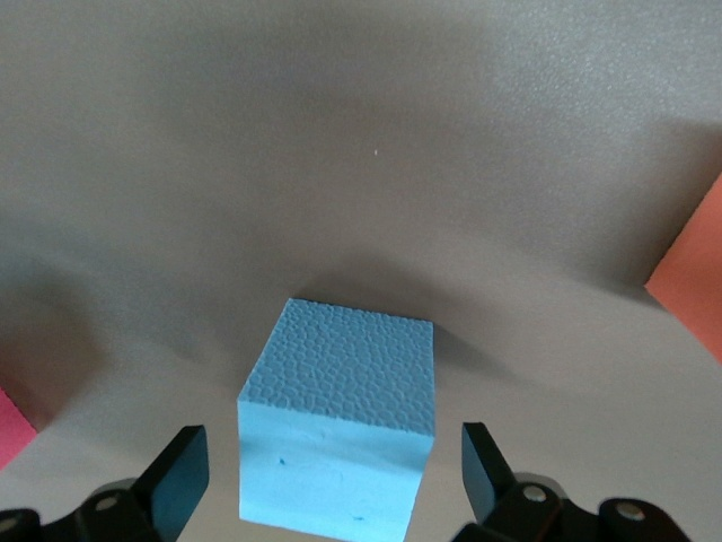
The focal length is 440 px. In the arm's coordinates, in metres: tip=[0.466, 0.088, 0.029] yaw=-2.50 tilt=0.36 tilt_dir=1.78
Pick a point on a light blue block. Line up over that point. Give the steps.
Light blue block: pixel (339, 424)
Spot straight below the gripper: (335, 431)
Offset right in the image ≈ 0.006 m
Offset up in the image ≈ 0.025 m
Image right, in the arm's axes = (cos(yaw), sin(yaw)) = (cos(-2.50), sin(-2.50)) = (-0.801, -0.598)
Image up, in the arm's axes = (-sin(yaw), cos(yaw)) = (0.598, -0.801)
Move = offset right · image right + offset up · image up = 0.006 · (-0.801, -0.598) + 0.025 · (0.598, -0.801) = (0.010, -0.024) m
New position = tip + move = (0.466, 0.088) + (0.010, -0.024) = (0.476, 0.064) m
Length of the move = √(0.010² + (-0.024)²) = 0.026 m
Lined up already (within 0.02 m)? 0.026 ≥ 0.02, so no
